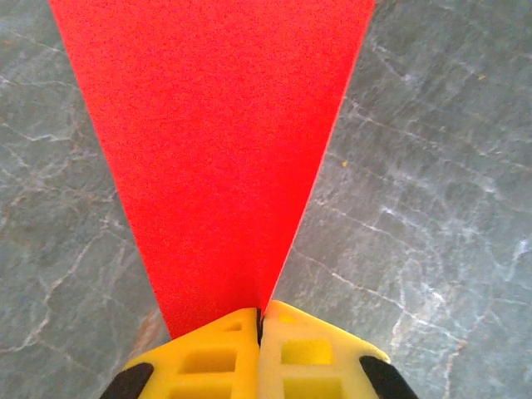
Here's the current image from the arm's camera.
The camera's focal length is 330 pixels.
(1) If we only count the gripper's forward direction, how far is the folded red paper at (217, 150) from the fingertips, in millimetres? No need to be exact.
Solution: 28 mm.
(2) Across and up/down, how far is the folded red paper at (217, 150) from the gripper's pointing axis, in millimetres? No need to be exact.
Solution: 15 mm to the left, then 42 mm up.
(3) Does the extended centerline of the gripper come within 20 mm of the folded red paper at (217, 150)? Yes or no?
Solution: No.
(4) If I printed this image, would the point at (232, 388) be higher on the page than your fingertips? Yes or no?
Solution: No.
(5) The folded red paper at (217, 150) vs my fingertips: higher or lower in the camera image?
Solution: Higher.
